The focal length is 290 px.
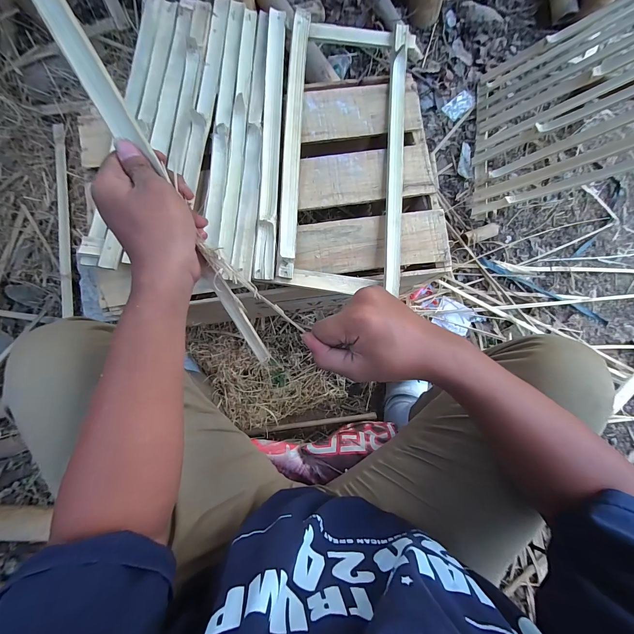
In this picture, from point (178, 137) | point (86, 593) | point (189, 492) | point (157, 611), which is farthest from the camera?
point (178, 137)

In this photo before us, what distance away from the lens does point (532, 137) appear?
76.5 cm

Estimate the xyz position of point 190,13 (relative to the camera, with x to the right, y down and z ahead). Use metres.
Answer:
(-0.221, -0.530, 0.512)

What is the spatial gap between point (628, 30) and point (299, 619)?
118.8 cm

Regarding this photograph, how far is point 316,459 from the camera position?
55.1 cm

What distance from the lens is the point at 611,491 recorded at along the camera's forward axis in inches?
9.64

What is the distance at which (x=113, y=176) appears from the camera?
0.783ft

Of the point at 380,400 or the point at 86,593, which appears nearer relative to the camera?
the point at 86,593

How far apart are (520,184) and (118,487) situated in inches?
37.82

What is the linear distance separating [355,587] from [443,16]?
4.521 ft

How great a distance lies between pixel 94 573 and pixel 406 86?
2.419 ft

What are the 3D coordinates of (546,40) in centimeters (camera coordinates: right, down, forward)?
(61.0, -73.5, 77.8)

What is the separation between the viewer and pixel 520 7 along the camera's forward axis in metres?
0.907

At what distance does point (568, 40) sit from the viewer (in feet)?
2.436

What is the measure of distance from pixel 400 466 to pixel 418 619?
0.829 ft

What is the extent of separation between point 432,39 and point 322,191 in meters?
0.830

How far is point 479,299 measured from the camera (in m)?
0.822

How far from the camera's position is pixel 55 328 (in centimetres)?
31.6

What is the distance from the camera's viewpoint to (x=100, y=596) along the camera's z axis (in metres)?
0.192

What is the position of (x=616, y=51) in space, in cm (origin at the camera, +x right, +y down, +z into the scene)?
(67.4, -59.8, 65.7)

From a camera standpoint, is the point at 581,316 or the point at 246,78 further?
the point at 581,316

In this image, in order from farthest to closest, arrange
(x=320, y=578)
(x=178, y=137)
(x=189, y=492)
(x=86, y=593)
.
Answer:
(x=178, y=137), (x=189, y=492), (x=320, y=578), (x=86, y=593)

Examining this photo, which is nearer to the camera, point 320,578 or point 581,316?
point 320,578
